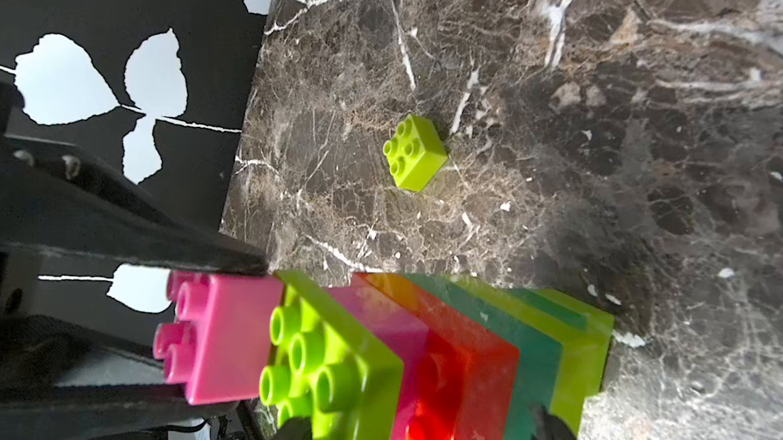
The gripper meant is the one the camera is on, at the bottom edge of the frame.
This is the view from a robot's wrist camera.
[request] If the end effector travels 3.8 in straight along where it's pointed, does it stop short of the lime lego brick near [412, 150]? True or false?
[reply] true
